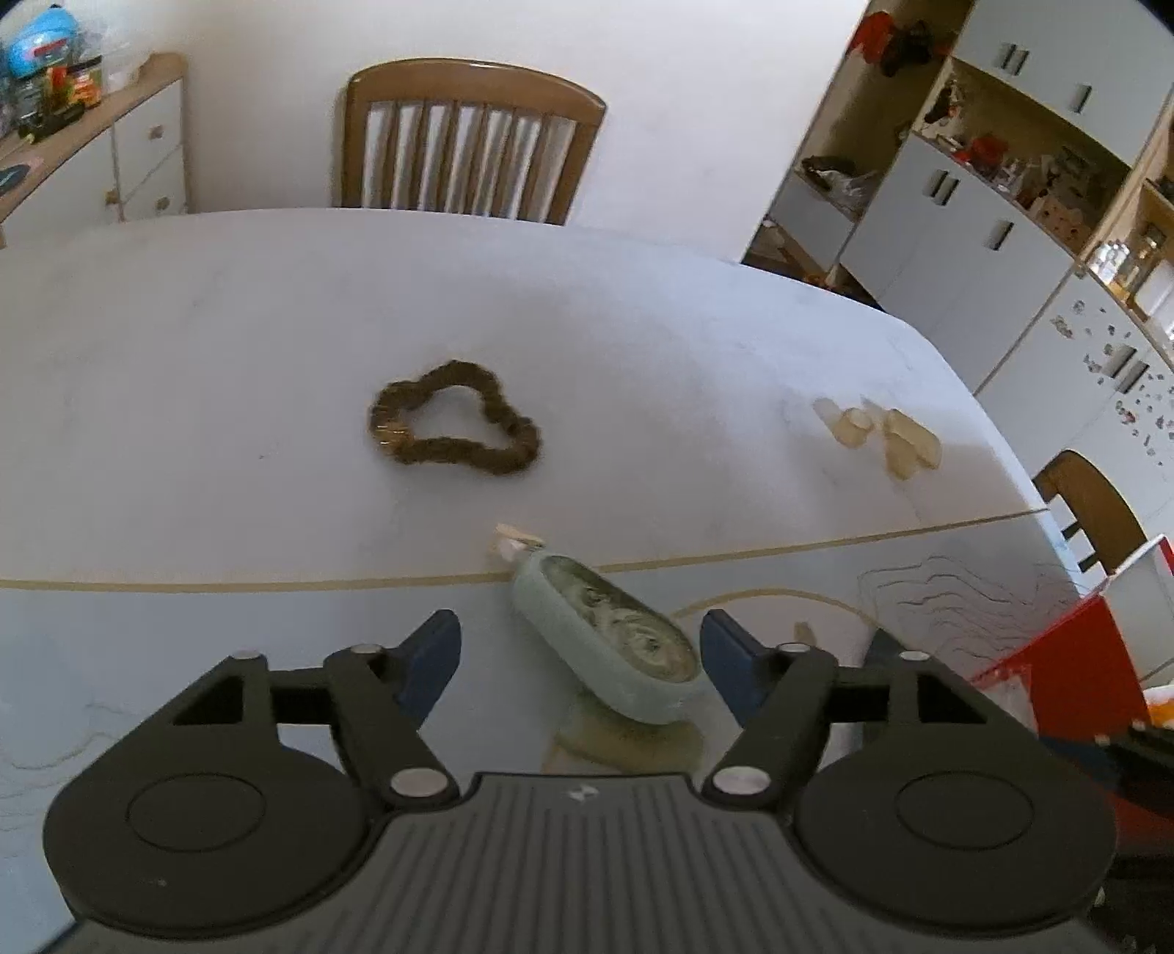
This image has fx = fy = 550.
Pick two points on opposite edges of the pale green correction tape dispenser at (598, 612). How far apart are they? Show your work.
True span: about 3.4 cm
Endpoints: (565, 664), (616, 585)
Span in the image = sqrt((616 - 565)^2 + (664 - 585)^2) = 94 px
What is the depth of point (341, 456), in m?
0.231
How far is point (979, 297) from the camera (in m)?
1.653
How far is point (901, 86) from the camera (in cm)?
193.5
